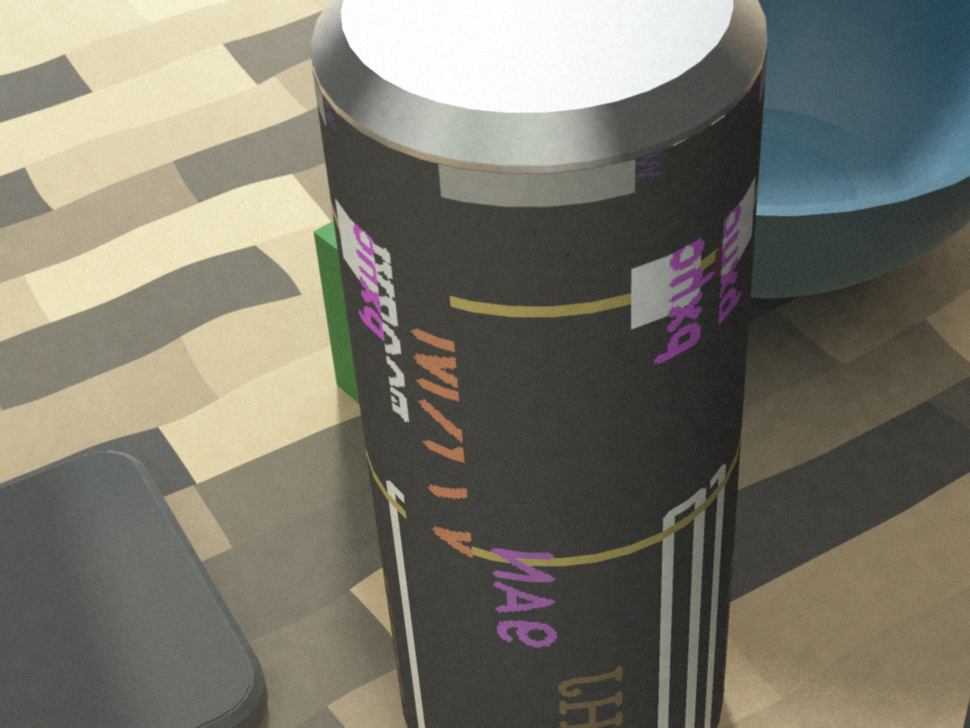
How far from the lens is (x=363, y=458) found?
335 millimetres

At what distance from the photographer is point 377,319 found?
211 millimetres

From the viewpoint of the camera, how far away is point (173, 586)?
303 mm

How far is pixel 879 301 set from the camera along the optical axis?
0.361 metres

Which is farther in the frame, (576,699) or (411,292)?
(576,699)

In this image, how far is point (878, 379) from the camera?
0.344 m

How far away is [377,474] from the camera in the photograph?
0.238 metres

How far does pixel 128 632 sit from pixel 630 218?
14.5 centimetres

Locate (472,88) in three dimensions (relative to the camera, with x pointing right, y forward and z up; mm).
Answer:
(-1, 188, 30)

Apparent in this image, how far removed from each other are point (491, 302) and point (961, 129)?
0.210 metres

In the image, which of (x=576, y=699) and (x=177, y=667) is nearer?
(x=576, y=699)

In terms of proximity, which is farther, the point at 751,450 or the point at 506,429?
the point at 751,450

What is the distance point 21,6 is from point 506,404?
305 millimetres

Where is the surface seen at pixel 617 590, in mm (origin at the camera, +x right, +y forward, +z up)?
(18, 232, -30)

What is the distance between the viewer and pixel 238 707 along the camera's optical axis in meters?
0.284

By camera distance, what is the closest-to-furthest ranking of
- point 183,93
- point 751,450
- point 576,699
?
point 576,699
point 751,450
point 183,93

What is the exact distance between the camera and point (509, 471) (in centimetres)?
21.6

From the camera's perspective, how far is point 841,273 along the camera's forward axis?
329 millimetres

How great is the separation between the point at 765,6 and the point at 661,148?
23.3 centimetres

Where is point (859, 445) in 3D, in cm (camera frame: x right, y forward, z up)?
(7.1, 33.1, -1.5)

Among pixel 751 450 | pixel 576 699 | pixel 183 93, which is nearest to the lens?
pixel 576 699

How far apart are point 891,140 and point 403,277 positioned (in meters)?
0.217

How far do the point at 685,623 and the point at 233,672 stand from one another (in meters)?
0.084
